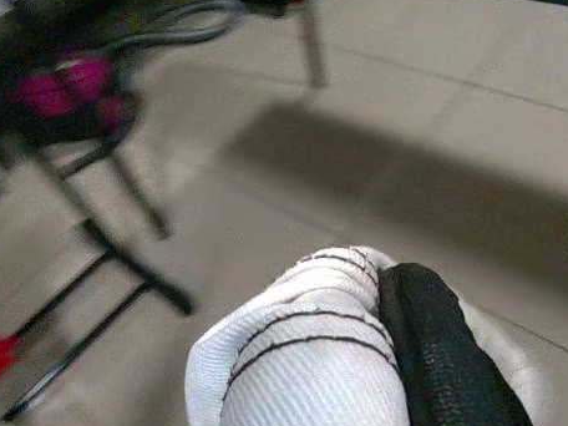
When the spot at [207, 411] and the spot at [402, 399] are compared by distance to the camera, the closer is the spot at [402, 399].
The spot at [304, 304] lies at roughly 70 mm from the camera.
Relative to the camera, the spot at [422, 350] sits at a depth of 65 mm.
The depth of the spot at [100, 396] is 875 mm.
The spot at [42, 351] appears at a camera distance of 972 mm.
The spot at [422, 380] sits 61 mm from the camera.
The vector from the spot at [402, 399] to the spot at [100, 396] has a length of 927 mm.
